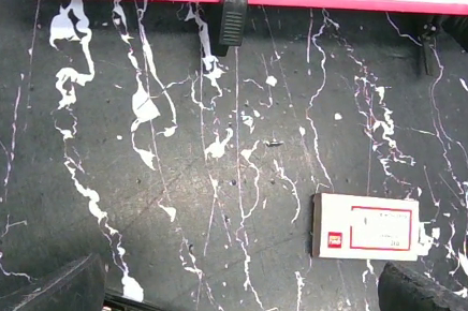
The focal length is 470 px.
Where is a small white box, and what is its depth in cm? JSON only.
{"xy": [365, 226], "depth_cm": 28.8}
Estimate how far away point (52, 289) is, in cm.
11.2
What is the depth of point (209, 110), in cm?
27.8
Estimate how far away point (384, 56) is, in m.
0.310
